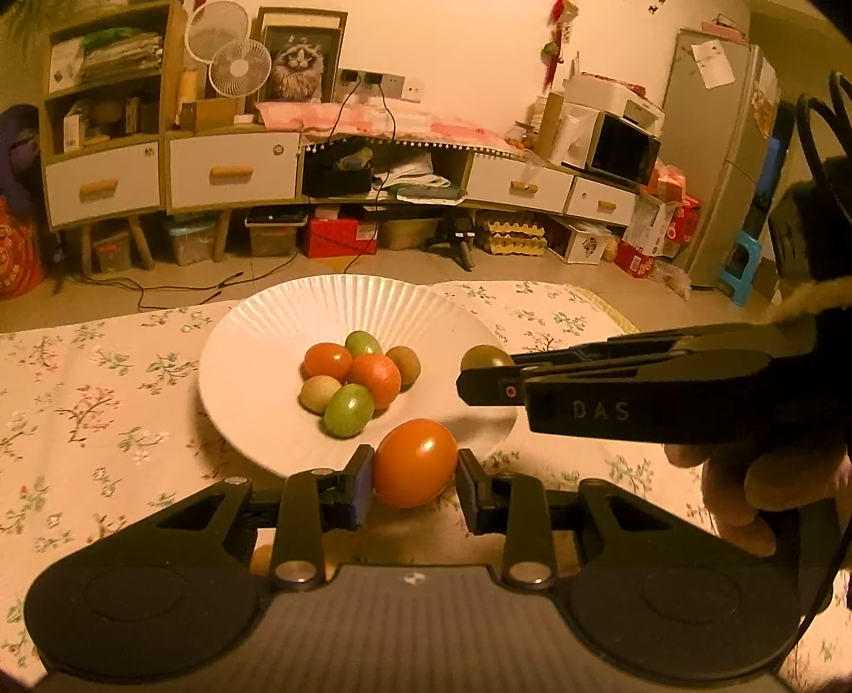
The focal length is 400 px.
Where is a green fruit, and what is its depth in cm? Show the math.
Pixel: (350, 408)
Opposite edges: (331, 434), (366, 388)
Span in the image = √((366 − 331)² + (434 − 388)²) = 58 px
Physical span ≈ 3.5 cm
Distance = focal length × physical span ÷ span in the image = 400 × 3.5 ÷ 58 = 24.1 cm
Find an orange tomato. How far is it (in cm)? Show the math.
Pixel: (374, 371)
Opposite edges: (356, 358), (396, 396)
Span in the image = √((396 − 356)² + (396 − 358)²) = 55 px
Physical span ≈ 3.6 cm
Distance = focal length × physical span ÷ span in the image = 400 × 3.6 ÷ 55 = 26.2 cm
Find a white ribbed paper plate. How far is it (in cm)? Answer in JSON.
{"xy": [250, 378], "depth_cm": 24.3}
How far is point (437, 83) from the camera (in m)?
1.180
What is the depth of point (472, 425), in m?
0.243
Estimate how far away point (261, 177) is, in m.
0.946
